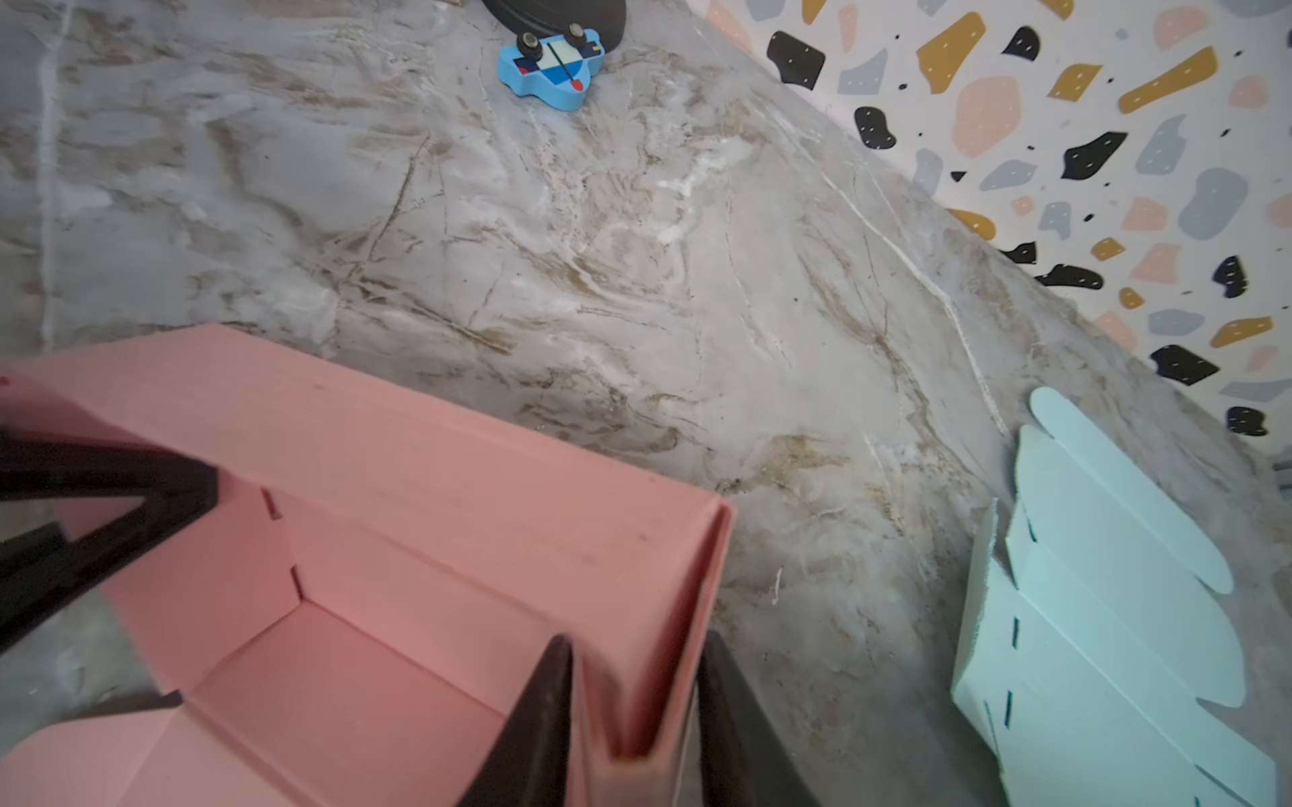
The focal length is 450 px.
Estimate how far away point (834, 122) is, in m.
0.424
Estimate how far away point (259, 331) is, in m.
0.199
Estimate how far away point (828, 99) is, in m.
0.448
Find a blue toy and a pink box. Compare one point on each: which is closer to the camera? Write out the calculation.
Blue toy: at (549, 68), depth ~ 29.4 cm
Pink box: at (347, 617), depth ~ 16.3 cm
Comparison: 16.3 < 29.4
Answer: pink box
